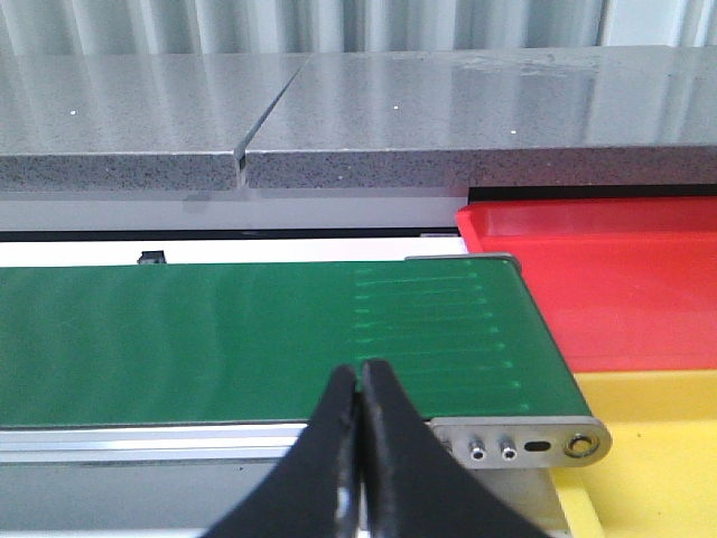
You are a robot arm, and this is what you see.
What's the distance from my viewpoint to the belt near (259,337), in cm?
30.9 cm.
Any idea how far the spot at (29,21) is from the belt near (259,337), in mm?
1073 mm.
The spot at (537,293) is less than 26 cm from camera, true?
No.
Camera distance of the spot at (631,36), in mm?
1015 mm.
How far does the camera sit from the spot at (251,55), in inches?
40.5 in.
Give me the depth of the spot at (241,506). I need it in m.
0.068 m.
